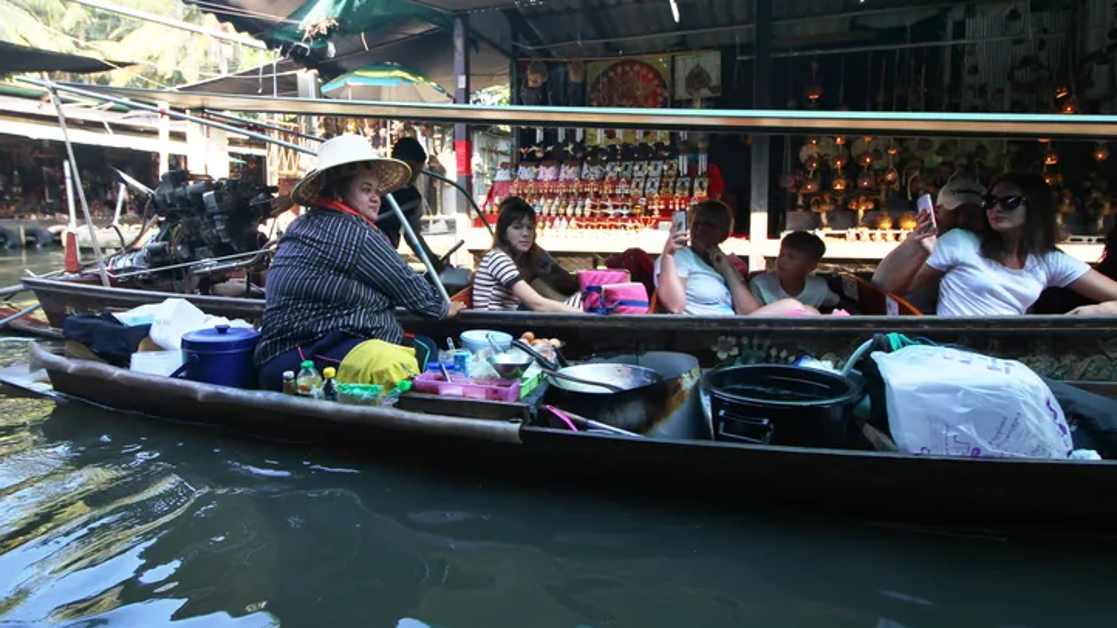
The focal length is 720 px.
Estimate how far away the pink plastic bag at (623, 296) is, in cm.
396.7
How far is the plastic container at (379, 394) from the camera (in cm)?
304.8
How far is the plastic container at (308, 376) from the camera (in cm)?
321.1
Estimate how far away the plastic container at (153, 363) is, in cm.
381.8
